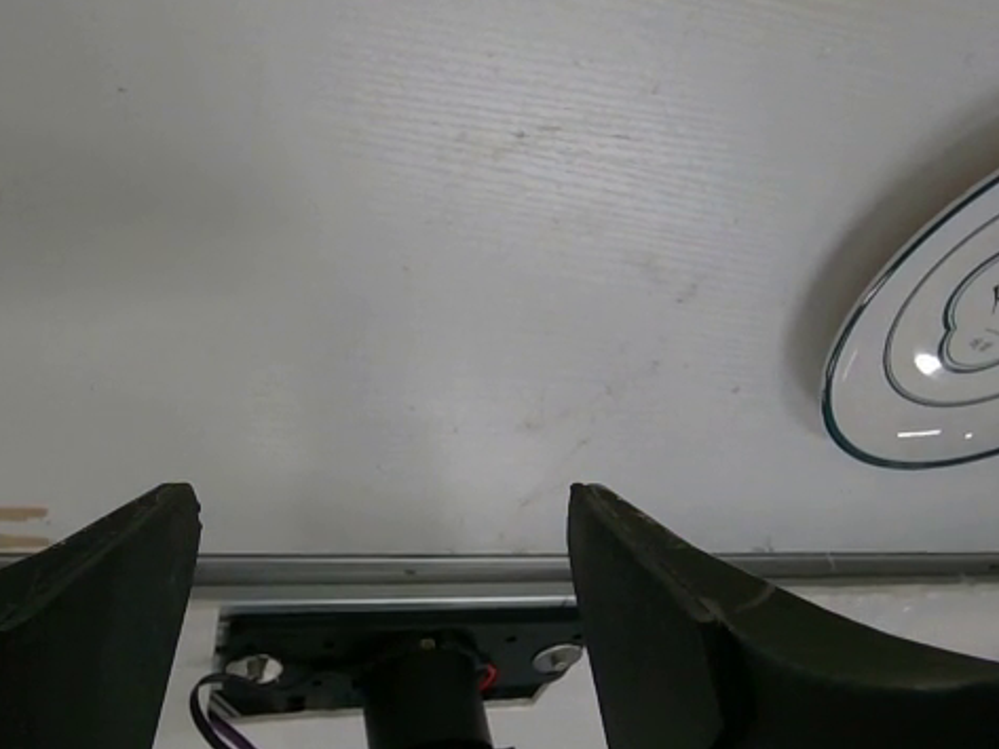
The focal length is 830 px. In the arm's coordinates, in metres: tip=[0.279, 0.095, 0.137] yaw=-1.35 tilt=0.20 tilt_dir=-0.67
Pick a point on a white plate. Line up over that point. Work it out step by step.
White plate: pixel (949, 372)
Where the gripper would land: (319, 174)
Error right in the image ~ 0.260 m
Error up in the image ~ -0.117 m
Image right, in the arm's axes = (cos(yaw), sin(yaw)) = (cos(-1.35), sin(-1.35)) = (0.219, -0.976)
Image up, in the arm's axes = (-sin(yaw), cos(yaw)) = (0.976, 0.219)
Move = error right * image right + error up * image up = 0.260 * (0.219, -0.976) + (-0.117) * (0.976, 0.219) = (-0.057, -0.279) m
Target = tip + move = (0.279, 0.095) + (-0.057, -0.279) = (0.222, -0.184) m
Length of the move = sqrt((-0.057)**2 + (-0.279)**2) = 0.285 m
Lined up already (within 0.02 m)? 0.285 >= 0.02, so no
